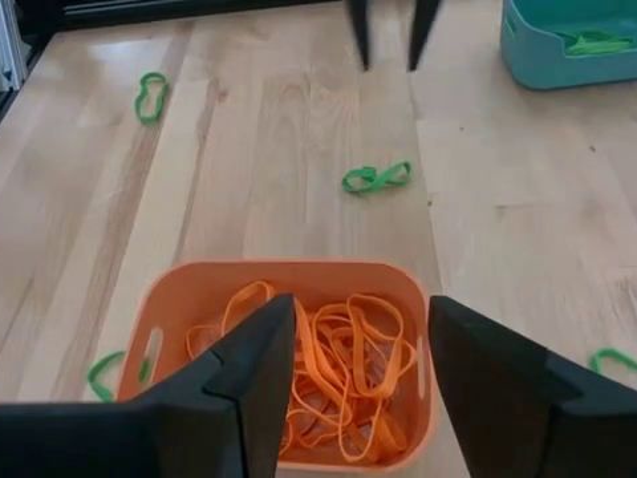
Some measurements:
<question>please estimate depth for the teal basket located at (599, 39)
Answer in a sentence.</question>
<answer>That's 39.9 centimeters.</answer>
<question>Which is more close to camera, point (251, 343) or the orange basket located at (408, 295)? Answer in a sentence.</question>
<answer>Point (251, 343) is the nearer one.</answer>
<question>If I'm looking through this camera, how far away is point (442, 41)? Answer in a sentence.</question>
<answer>That's 43.3 centimeters.</answer>
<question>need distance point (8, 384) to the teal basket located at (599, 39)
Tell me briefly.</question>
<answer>About 56.1 centimeters.</answer>
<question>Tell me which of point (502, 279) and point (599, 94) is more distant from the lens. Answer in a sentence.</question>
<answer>Point (599, 94) is deeper.</answer>
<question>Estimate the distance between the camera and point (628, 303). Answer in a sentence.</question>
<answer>That's 26.3 centimeters.</answer>
